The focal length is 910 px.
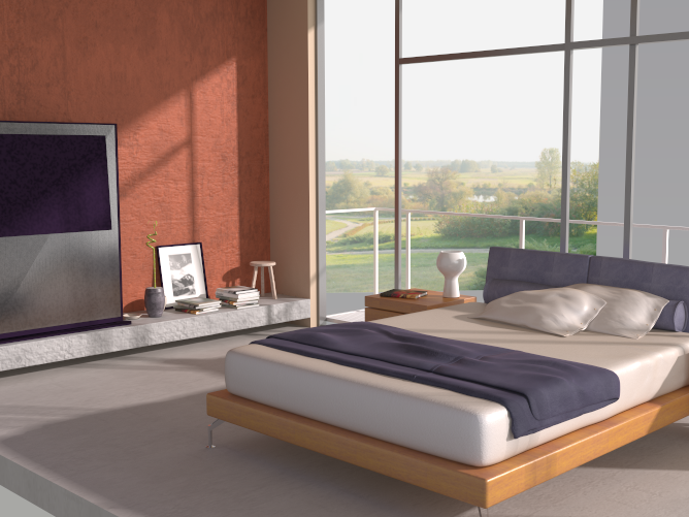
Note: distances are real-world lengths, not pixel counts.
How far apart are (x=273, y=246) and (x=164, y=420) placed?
11.2 ft

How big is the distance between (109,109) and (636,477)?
16.9 ft

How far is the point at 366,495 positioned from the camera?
441cm

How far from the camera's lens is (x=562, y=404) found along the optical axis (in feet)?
13.6

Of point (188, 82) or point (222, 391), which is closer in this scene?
point (222, 391)

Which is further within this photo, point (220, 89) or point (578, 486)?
point (220, 89)

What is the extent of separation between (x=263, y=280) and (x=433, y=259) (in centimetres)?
1745

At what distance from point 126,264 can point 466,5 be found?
19.3 metres

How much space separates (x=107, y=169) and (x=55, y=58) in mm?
975

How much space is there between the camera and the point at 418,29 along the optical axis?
2505cm

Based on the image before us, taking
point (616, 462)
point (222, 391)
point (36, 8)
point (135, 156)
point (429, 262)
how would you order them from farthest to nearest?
point (429, 262) → point (135, 156) → point (36, 8) → point (222, 391) → point (616, 462)

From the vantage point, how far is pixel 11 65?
7.08 metres

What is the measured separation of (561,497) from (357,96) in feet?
70.7

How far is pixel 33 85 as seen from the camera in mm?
7205

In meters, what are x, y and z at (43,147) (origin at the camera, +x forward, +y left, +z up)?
(6.88, 2.21, 0.82)

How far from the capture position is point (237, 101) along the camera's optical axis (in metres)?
8.53

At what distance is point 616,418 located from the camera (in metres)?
4.55

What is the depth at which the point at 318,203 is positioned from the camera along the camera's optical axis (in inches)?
335

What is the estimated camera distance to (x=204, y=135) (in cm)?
832

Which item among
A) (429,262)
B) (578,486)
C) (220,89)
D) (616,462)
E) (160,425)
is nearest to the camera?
(578,486)

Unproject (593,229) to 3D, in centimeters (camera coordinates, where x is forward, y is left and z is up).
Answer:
(2604, -720, 84)

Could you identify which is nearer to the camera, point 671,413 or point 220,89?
point 671,413

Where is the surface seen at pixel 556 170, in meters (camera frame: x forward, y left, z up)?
(25.76, -6.05, 2.50)
